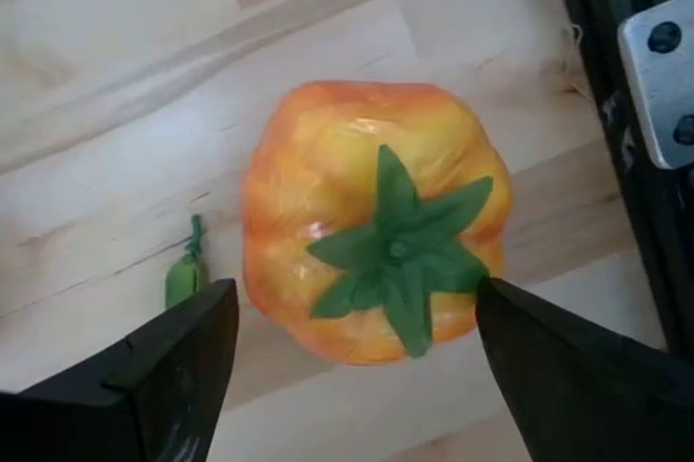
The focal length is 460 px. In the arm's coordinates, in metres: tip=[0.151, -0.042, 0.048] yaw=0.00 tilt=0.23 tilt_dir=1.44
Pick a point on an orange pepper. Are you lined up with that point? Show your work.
Orange pepper: at (373, 241)
Where the gripper would land: (361, 300)
Error right in the picture ≈ 0.003 m
Error up in the picture ≈ 0.014 m
Picture right, in the arm's axes = (cos(yaw), sin(yaw)) = (cos(0.00), sin(0.00)) = (1.000, 0.000)
Picture up, in the arm's axes = (-sin(yaw), cos(yaw)) = (0.000, 1.000)
Move = error right × picture right + error up × picture up = 0.003 × (1.000, 0.000) + 0.014 × (0.000, 1.000) = (0.003, 0.014) m
New position = tip + move = (0.151, -0.042) + (0.003, 0.014) = (0.154, -0.028) m
Length of the move = √(0.003² + 0.014²) = 0.014 m
Lined up (within 0.02 m)? 0.014 < 0.02, so yes
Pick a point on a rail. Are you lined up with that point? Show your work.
Rail: at (648, 192)
Where the gripper would land: (361, 300)
Error right in the picture ≈ 0.104 m
Error up in the picture ≈ 0.023 m
Picture right, in the arm's axes = (cos(yaw), sin(yaw)) = (cos(0.00), sin(0.00)) = (1.000, 0.000)
Picture up, in the arm's axes = (-sin(yaw), cos(yaw)) = (0.000, 1.000)
Move = error right × picture right + error up × picture up = 0.104 × (1.000, 0.000) + 0.023 × (0.000, 1.000) = (0.104, 0.023) m
New position = tip + move = (0.151, -0.042) + (0.104, 0.023) = (0.255, -0.019) m
Length of the move = √(0.104² + 0.023²) = 0.107 m
Lined up (within 0.02 m)? 0.107 ≥ 0.02, so no
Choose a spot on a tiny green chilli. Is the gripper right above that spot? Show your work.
Tiny green chilli: at (185, 276)
Where the gripper would land: (361, 300)
Error right in the picture ≈ -0.055 m
Error up in the picture ≈ -0.008 m (measured in the arm's xy plane; from this camera angle, the point appears above the landing spot)
Picture right, in the arm's axes = (cos(yaw), sin(yaw)) = (cos(0.00), sin(0.00)) = (1.000, 0.000)
Picture up, in the arm's axes = (-sin(yaw), cos(yaw)) = (0.000, 1.000)
Move = error right × picture right + error up × picture up = -0.055 × (1.000, 0.000) + (-0.008) × (0.000, 1.000) = (-0.055, -0.008) m
New position = tip + move = (0.151, -0.042) + (-0.055, -0.008) = (0.096, -0.050) m
Length of the move = √((-0.055)² + (-0.008)²) = 0.056 m
Lined up (within 0.02 m)? 0.056 ≥ 0.02, so no
